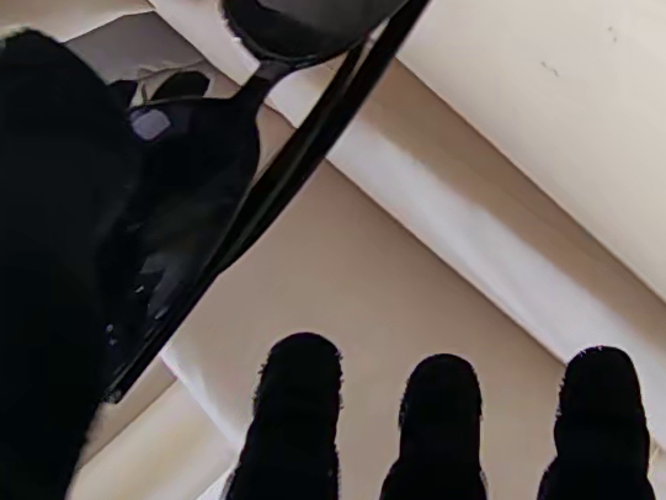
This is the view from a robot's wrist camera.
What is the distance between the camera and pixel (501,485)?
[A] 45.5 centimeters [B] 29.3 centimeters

[A] 45.5 centimeters

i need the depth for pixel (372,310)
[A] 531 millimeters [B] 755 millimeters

[A] 531 millimeters

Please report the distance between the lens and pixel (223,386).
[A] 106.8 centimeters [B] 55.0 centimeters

[B] 55.0 centimeters

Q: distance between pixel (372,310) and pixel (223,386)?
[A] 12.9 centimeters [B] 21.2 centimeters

[A] 12.9 centimeters

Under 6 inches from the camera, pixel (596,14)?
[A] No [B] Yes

[A] No

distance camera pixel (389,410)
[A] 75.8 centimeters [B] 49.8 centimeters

[B] 49.8 centimeters

